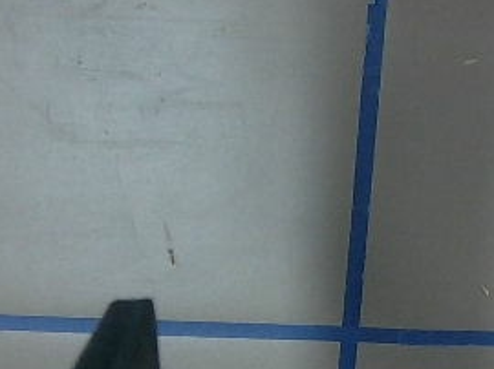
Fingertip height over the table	30 centimeters
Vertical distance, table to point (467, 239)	0 centimeters
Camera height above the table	44 centimeters
